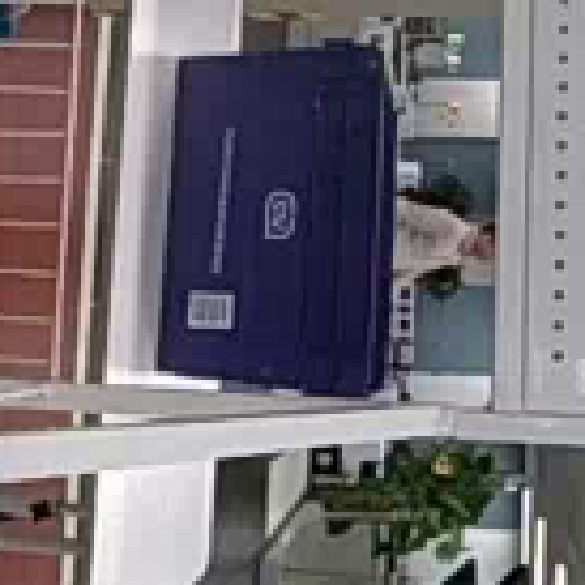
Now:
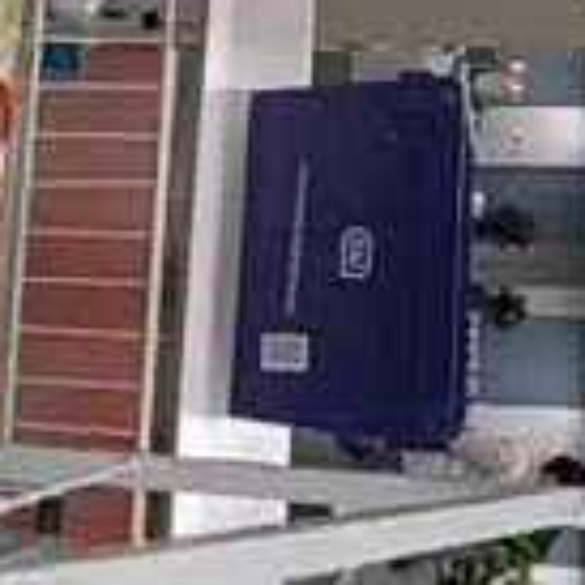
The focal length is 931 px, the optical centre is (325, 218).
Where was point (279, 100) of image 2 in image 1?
[206, 65]
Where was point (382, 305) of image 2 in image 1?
[304, 266]
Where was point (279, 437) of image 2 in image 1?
[207, 394]
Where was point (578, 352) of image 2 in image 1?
hidden
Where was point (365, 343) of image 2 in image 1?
[287, 301]
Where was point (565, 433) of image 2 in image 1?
hidden
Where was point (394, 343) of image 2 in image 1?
[316, 301]
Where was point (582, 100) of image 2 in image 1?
hidden
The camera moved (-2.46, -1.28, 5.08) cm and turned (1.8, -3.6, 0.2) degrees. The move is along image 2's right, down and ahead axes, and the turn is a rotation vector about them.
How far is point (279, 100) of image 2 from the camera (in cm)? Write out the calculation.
Same point in image 1: (206, 65)
Lens distortion: small
Without the rotation = (206, 65) rotated by (-1.8, 3.6, -0.2) degrees = (265, 96)
Shift in x = 265 − 279 = -14 px
Pixels from centre = 265 − 325 = -60 px
Depth = (focal length × move right − pixels from centre × move ahead) / shift = (931 × (-2.46) − (-60) × 5.08) / (-14) = (-2290.26 − (-304.8)) / (-14) = -1985.46 / (-14) = 141.8 cm
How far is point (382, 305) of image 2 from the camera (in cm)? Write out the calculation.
Same point in image 1: (304, 266)
Lens distortion: small
Without the rotation = (304, 266) rotated by (-1.8, 3.6, -0.2) degrees = (363, 295)
Shift in x = 363 − 382 = -19 px
Pixels from centre = 363 − 325 = 38 px
Depth = (focal length × move right − pixels from centre × move ahead) / shift = (931 × (-2.46) − 38 × 5.08) / (-19) = (-2290.26 − 193.04) / (-19) = -2483.3 / (-19) = 130.7 cm
